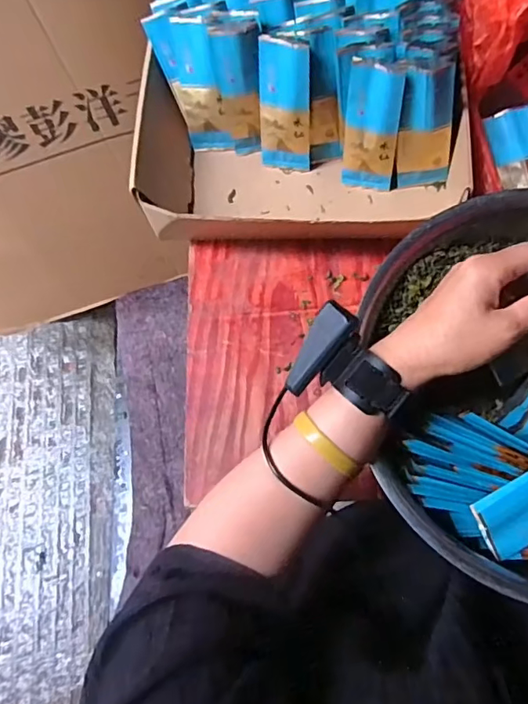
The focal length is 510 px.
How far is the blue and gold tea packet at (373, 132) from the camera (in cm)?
52.3
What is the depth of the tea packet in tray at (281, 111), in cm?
53.7
